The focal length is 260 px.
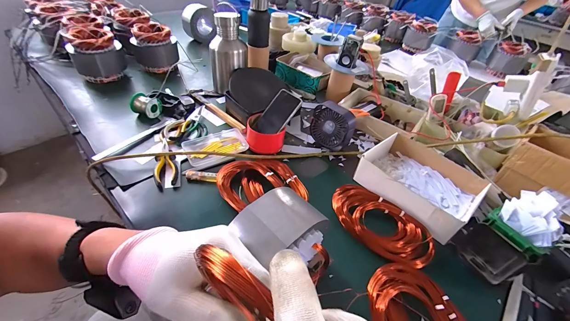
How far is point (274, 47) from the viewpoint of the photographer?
1205 mm

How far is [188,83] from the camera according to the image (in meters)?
0.984

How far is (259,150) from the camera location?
2.260 ft

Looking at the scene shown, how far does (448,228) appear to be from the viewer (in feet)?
1.699

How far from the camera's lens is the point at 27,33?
0.947 metres

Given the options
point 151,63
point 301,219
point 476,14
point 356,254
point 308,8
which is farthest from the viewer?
point 308,8

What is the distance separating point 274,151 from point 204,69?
578 mm

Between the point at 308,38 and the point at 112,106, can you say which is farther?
the point at 308,38

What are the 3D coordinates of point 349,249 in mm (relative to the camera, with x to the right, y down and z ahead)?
(141, 195, 567)

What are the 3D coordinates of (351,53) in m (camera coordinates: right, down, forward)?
(0.218, -0.350, 0.847)

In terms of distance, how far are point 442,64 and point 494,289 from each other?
771 millimetres

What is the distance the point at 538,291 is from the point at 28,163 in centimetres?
242.7

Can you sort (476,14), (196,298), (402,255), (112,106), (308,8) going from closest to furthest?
(196,298), (402,255), (112,106), (476,14), (308,8)

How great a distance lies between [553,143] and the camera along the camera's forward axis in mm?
651

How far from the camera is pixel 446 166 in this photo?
0.653 m

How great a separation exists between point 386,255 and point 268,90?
0.633 m

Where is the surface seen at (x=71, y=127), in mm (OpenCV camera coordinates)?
(-585, -92, 710)

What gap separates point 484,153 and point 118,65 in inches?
53.27

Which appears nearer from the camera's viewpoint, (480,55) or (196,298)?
(196,298)

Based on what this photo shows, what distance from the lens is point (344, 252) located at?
0.569m

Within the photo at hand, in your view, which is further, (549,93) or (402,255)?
(549,93)

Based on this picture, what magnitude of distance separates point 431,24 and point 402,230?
136.7 centimetres

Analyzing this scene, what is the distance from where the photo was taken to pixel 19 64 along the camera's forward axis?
967mm
